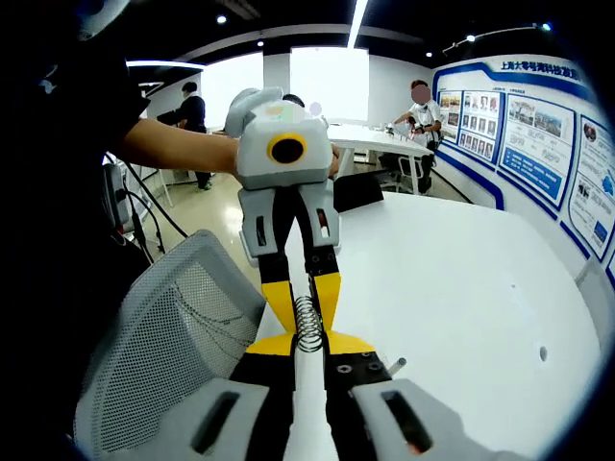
Operator: the depth at the spot at pixel (x=340, y=85) in centimetres? Roughly is fine. Write numbers in words.
Robot: three hundred thirty-seven centimetres
Operator: the depth at the spot at pixel (x=237, y=218) in centimetres? Roughly is fine. Write numbers in words.
Robot: two hundred fourteen centimetres
Operator: the depth at the spot at pixel (x=217, y=140) in centimetres? Roughly is fine. Write numbers in words.
Robot: twenty-three centimetres
Operator: the depth at the spot at pixel (x=371, y=122) in centimetres? Roughly is fine. Write numbers in words.
Robot: three hundred seventy-four centimetres
